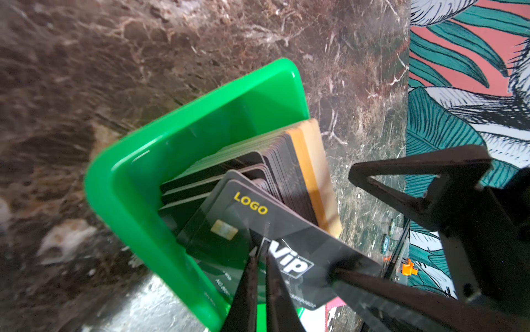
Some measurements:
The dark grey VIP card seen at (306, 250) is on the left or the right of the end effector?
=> right
